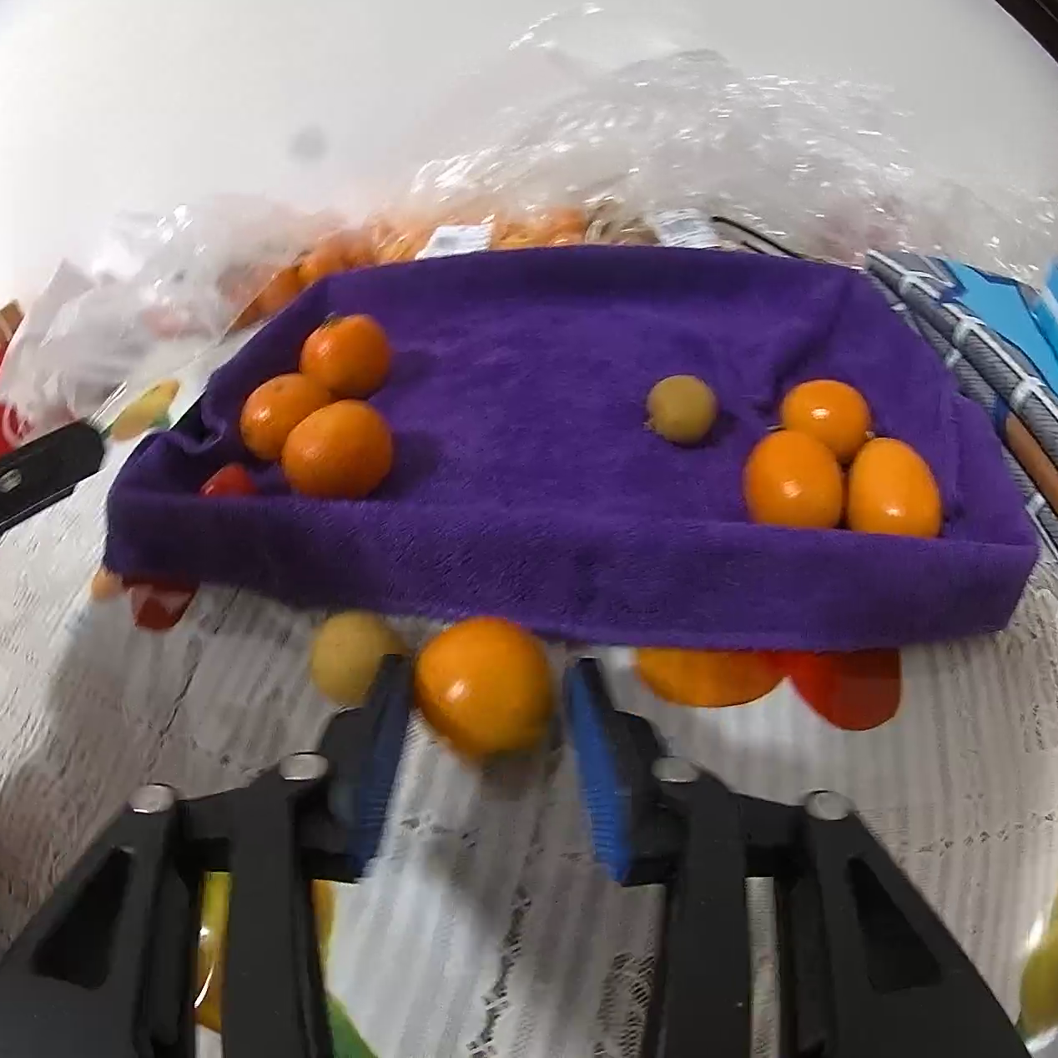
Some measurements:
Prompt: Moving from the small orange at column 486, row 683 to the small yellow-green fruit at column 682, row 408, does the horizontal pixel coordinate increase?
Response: Yes

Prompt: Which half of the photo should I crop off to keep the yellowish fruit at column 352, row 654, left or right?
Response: Right

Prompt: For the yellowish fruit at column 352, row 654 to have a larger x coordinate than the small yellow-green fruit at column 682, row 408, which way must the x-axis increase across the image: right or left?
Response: Left

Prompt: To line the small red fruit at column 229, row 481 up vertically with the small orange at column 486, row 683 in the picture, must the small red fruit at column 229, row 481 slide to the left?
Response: No

